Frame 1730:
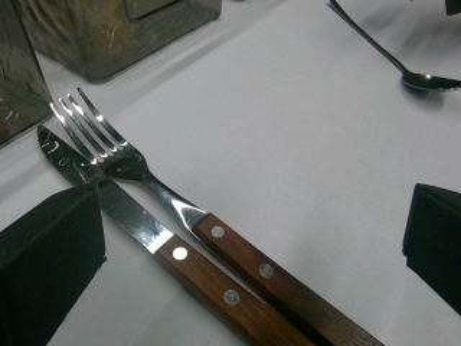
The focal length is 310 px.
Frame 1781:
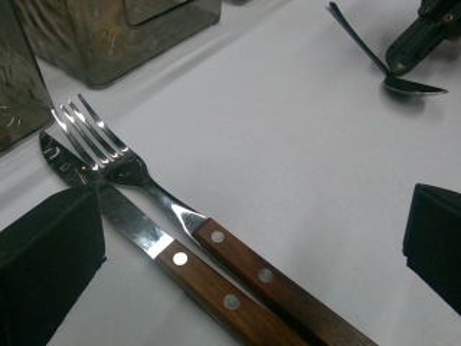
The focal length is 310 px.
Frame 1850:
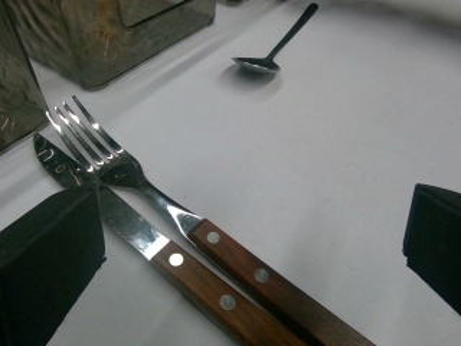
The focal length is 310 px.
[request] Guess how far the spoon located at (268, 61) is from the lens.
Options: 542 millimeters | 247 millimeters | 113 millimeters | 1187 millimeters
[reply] 247 millimeters
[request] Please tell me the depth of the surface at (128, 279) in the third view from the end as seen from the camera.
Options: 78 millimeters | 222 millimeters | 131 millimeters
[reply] 131 millimeters
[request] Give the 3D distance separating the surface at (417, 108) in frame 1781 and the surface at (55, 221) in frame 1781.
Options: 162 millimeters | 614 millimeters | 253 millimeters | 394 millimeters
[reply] 253 millimeters
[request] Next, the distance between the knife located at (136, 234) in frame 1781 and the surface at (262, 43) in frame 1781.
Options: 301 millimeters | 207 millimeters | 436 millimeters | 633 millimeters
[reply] 207 millimeters
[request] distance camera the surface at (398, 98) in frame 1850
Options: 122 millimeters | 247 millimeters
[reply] 247 millimeters
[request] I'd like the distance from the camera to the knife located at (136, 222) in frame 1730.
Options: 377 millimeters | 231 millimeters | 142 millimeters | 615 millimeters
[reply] 142 millimeters
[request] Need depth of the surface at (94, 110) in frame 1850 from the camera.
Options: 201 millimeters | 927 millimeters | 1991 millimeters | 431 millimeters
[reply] 201 millimeters
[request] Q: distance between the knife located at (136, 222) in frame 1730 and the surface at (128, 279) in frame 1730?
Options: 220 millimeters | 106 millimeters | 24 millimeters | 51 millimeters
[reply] 24 millimeters
